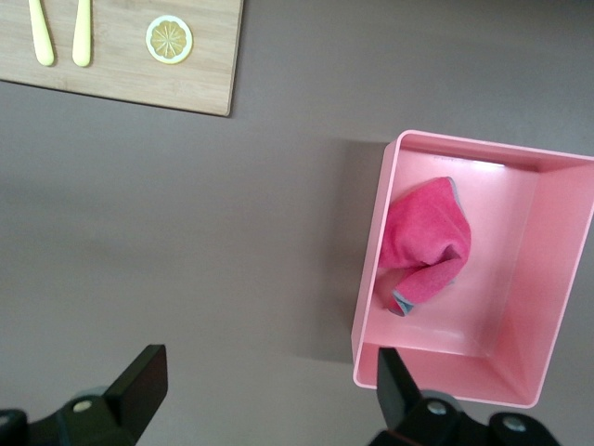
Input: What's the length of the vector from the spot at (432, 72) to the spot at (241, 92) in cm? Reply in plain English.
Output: The segment joining the spot at (432, 72) and the spot at (241, 92) has a length of 26.1 centimetres.
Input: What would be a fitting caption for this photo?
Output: A pink cloth rests in a pink bin near a wooden board with a citrus slice.
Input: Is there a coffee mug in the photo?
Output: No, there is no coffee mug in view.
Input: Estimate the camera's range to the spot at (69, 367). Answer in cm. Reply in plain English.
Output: From the viewpoint of this photo, the spot at (69, 367) is 56.6 centimetres away.
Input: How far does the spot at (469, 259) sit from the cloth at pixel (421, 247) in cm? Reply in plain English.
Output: Between the cloth at pixel (421, 247) and the spot at (469, 259), the distance is 11.0 centimetres.
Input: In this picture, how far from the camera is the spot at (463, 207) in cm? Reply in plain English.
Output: In this image, the depth of the spot at (463, 207) is roughly 51.8 centimetres.
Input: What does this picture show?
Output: A gray surface seen from above holds a pink bin with a bright pink cloth inside and a wooden board with a lemon slice and two pale yellow handles, while two black gripper parts show at the bottom edge.
